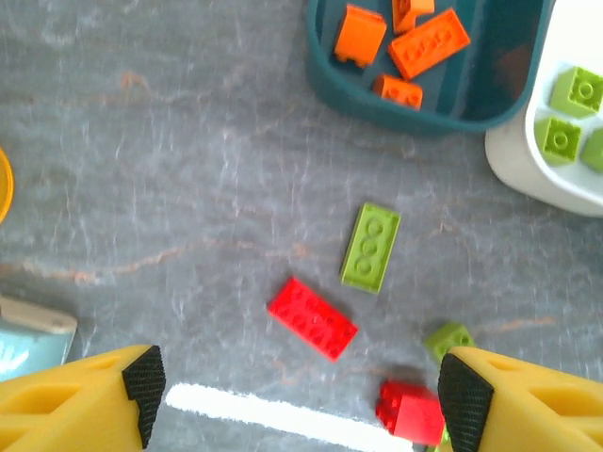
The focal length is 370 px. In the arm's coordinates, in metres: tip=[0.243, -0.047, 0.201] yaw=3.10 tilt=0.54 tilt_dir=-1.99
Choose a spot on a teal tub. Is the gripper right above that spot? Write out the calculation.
Teal tub: pixel (474, 91)
Going straight down, the gripper lands at: (251, 284)
Error right in the image ≈ 0.185 m
Error up in the image ≈ 0.155 m
Image right, in the arm's axes = (cos(yaw), sin(yaw)) = (cos(3.10), sin(3.10)) = (-0.999, 0.042)
Image up, in the arm's axes = (-sin(yaw), cos(yaw)) = (-0.042, -0.999)
Move = error right · image right + error up · image up = 0.185 · (-0.999, 0.042) + 0.155 · (-0.042, -0.999) = (-0.191, -0.147) m
New position = tip + move = (0.243, -0.047) + (-0.191, -0.147) = (0.052, -0.194) m
Distance to move = √((-0.191)² + (-0.147)²) = 0.241 m
Lined up (within 0.02 m)? 0.241 ≥ 0.02, so no
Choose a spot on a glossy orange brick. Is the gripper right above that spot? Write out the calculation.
Glossy orange brick: pixel (436, 40)
Going straight down, the gripper lands at: (251, 284)
Error right in the image ≈ 0.152 m
Error up in the image ≈ 0.195 m
Image right, in the arm's axes = (cos(yaw), sin(yaw)) = (cos(3.10), sin(3.10)) = (-0.999, 0.042)
Image up, in the arm's axes = (-sin(yaw), cos(yaw)) = (-0.042, -0.999)
Move = error right · image right + error up · image up = 0.152 · (-0.999, 0.042) + 0.195 · (-0.042, -0.999) = (-0.160, -0.188) m
New position = tip + move = (0.243, -0.047) + (-0.160, -0.188) = (0.083, -0.235) m
Distance to move = √((-0.160)² + (-0.188)²) = 0.247 m
Lined up (within 0.02 m)? 0.247 ≥ 0.02, so no
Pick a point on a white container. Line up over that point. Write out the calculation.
White container: pixel (572, 187)
Going straight down, the gripper lands at: (251, 284)
Error right in the image ≈ 0.220 m
Error up in the image ≈ 0.067 m
Image right, in the arm's axes = (cos(yaw), sin(yaw)) = (cos(3.10), sin(3.10)) = (-0.999, 0.042)
Image up, in the arm's axes = (-sin(yaw), cos(yaw)) = (-0.042, -0.999)
Move = error right · image right + error up · image up = 0.220 · (-0.999, 0.042) + 0.067 · (-0.042, -0.999) = (-0.223, -0.058) m
New position = tip + move = (0.243, -0.047) + (-0.223, -0.058) = (0.020, -0.105) m
Distance to move = √((-0.223)² + (-0.058)²) = 0.230 m
Lined up before the move (within 0.02 m)? 0.230 ≥ 0.02, so no
